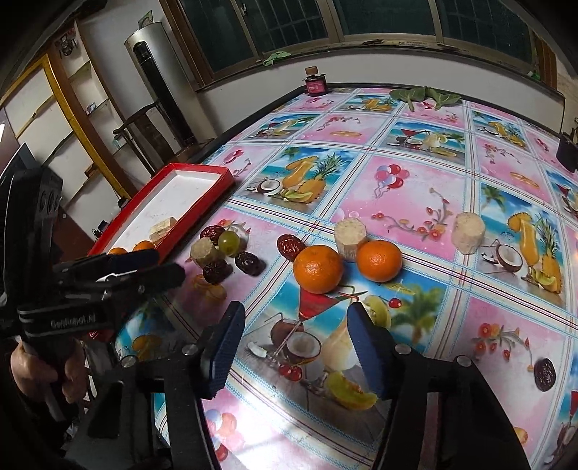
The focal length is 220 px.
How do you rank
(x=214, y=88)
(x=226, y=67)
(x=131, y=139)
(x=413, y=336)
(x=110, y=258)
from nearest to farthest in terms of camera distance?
(x=413, y=336), (x=110, y=258), (x=131, y=139), (x=226, y=67), (x=214, y=88)

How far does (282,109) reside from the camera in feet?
1.656

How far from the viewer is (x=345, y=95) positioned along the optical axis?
0.468 metres

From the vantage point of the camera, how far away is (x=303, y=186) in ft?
0.864

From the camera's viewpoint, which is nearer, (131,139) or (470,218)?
(470,218)

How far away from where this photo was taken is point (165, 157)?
4.718ft

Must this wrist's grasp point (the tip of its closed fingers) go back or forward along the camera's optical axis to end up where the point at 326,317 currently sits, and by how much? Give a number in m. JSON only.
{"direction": "forward", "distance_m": 0.030}

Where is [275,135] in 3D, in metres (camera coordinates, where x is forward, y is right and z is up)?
(0.391, -0.037, 0.220)

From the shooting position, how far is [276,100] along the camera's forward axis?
0.588m

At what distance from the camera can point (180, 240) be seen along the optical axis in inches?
10.59

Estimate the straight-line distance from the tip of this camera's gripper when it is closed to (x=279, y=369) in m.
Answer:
0.053

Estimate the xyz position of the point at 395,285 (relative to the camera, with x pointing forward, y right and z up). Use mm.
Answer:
(158, 77, -28)

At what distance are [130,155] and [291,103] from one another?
5.924ft

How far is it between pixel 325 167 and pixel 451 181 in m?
0.162

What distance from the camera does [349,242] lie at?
163 mm

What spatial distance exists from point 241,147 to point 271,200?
0.710 feet

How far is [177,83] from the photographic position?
131.3 cm

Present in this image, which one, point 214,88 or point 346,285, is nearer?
point 346,285

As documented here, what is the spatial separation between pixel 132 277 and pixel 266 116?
524 mm

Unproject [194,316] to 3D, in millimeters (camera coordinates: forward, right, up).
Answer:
(190, -96, -65)

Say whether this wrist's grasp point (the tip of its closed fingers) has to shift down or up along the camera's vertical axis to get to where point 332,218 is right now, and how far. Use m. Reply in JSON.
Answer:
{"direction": "up", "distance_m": 0.066}

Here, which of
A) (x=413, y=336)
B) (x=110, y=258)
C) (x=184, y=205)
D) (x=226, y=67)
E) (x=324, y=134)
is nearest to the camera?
(x=413, y=336)

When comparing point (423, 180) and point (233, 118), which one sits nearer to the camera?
point (423, 180)

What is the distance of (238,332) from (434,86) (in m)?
1.371

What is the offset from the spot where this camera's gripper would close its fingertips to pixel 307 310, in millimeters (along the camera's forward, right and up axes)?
(37, 8, -10)

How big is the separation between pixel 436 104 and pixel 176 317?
0.584 m

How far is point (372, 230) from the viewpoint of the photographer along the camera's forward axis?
195mm
